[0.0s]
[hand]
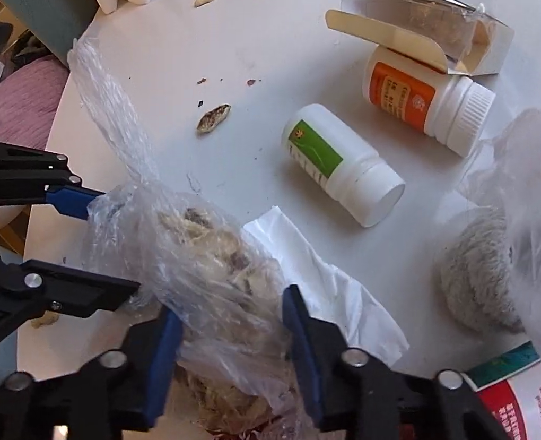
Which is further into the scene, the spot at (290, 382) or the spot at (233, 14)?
the spot at (233, 14)
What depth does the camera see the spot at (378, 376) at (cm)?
7.3 cm
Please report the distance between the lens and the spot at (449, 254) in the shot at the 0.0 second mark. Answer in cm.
13.0 cm
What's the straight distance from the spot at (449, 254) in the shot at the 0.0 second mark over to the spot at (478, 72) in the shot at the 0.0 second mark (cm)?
10.1 cm
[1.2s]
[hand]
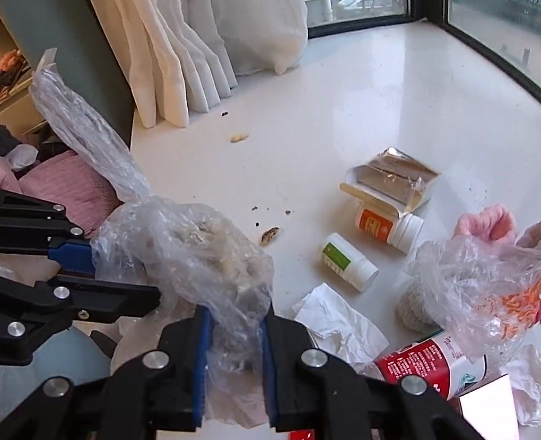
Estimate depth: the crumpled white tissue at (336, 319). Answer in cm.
28.8 cm
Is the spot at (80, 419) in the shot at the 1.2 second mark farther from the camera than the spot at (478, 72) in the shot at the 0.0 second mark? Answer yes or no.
no
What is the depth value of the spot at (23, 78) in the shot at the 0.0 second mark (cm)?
42.5 cm
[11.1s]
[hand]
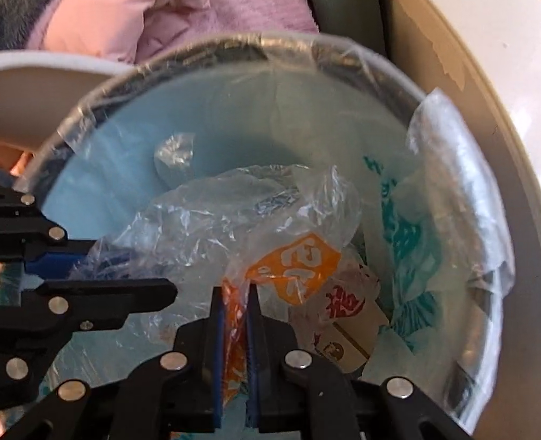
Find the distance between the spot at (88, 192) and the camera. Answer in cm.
19.6 cm
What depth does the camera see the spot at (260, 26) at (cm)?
36.9 cm
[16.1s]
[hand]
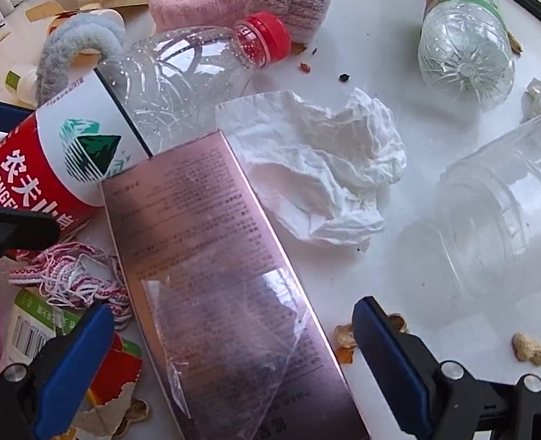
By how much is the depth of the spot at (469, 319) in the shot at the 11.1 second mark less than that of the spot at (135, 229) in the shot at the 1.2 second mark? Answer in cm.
5.7 cm
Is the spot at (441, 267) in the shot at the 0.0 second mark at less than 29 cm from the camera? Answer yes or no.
yes
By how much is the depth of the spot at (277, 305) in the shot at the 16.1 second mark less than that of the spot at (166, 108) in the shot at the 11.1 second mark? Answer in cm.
8.1 cm
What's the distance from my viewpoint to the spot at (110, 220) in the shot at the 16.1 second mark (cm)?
11.9 cm
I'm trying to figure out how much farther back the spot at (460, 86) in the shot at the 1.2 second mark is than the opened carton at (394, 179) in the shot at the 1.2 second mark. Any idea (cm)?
17.4 cm
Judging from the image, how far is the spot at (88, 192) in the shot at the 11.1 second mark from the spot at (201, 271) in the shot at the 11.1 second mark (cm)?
12.6 cm
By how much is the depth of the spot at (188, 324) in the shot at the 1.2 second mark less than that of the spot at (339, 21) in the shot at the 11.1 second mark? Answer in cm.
38.2 cm
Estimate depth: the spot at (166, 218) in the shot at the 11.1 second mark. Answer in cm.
12.9 cm
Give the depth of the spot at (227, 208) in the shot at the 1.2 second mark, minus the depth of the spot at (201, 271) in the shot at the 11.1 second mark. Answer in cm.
29.2 cm
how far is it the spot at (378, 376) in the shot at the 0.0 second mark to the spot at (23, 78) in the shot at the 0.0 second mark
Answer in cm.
66.2 cm
